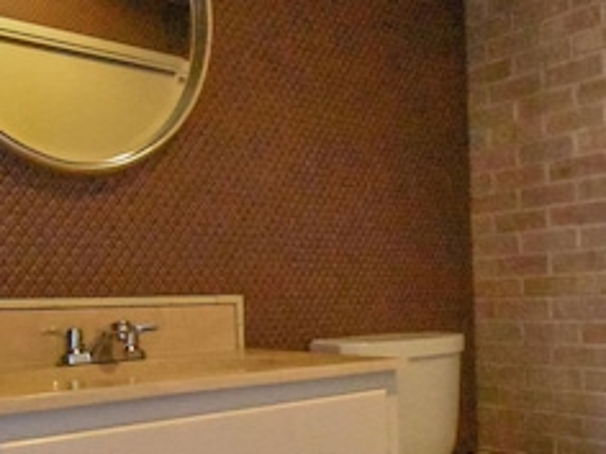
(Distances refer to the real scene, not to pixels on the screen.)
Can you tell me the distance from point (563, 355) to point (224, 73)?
3.95 ft

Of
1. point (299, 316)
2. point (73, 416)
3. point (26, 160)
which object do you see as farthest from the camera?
point (299, 316)

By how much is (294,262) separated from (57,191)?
1.90 ft

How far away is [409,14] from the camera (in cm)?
224

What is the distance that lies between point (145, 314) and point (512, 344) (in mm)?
1134

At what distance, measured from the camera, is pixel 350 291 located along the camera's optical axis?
1999 mm

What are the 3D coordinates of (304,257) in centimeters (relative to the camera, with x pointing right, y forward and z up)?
(2, 193, -9)

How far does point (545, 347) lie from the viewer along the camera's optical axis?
2.03 metres

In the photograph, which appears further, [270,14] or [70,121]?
[270,14]

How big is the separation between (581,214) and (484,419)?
2.47 feet

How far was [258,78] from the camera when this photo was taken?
6.28 feet

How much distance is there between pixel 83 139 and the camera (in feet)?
5.39

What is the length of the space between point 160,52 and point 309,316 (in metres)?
0.72

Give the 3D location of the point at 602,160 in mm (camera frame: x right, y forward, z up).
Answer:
(846, 1914, 190)

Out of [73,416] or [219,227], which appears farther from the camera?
[219,227]

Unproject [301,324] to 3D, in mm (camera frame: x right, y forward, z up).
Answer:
(8, 1894, -264)

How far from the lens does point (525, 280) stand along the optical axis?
2114mm

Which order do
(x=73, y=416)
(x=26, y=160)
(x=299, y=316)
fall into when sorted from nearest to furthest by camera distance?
(x=73, y=416)
(x=26, y=160)
(x=299, y=316)

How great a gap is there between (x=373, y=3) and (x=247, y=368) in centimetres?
131

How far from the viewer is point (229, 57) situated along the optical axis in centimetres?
187

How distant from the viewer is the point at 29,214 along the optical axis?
1.58 m

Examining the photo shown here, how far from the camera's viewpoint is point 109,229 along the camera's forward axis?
1.66 m

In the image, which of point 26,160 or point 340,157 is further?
point 340,157
